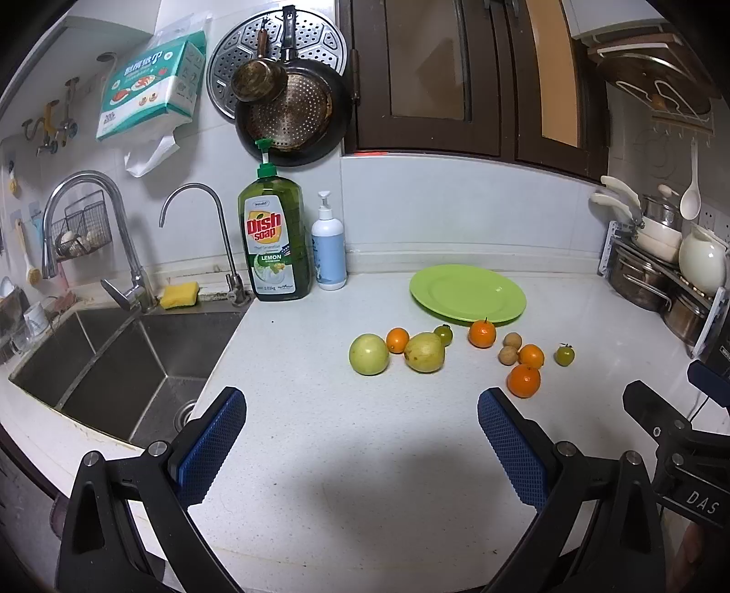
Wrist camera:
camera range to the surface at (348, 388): 0.326 metres
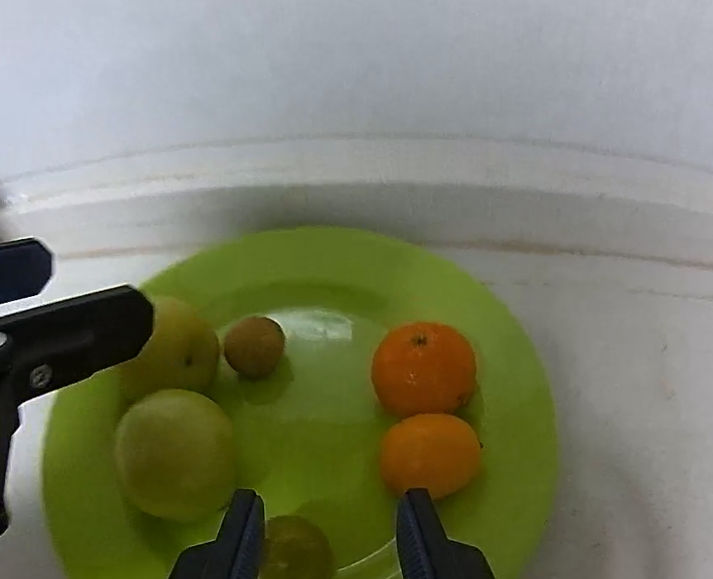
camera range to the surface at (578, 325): 0.250 metres
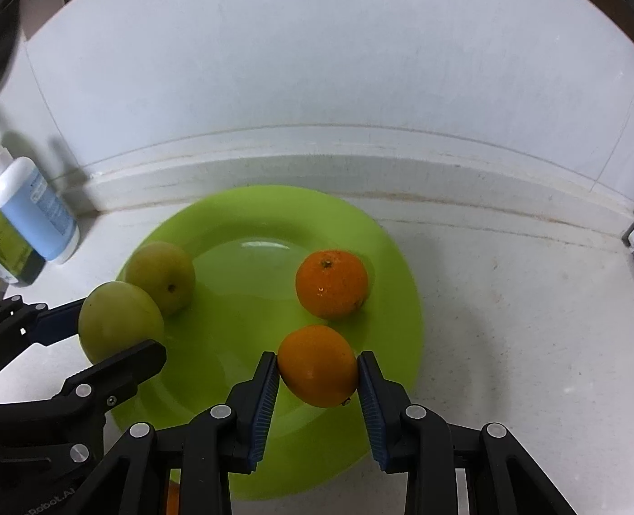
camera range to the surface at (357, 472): 0.120 metres
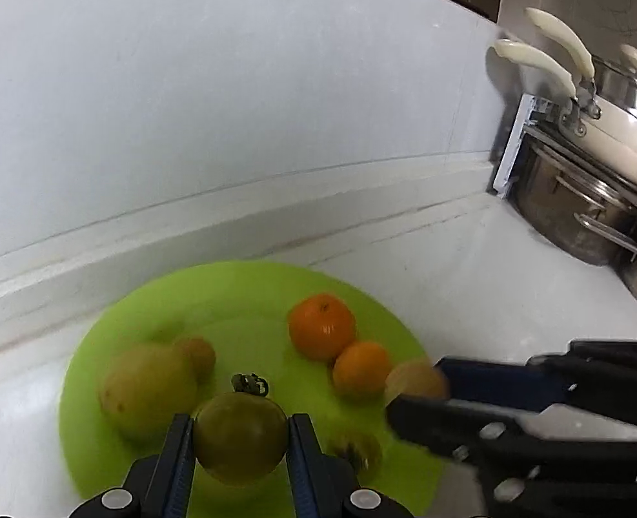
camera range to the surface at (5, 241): 0.191 metres
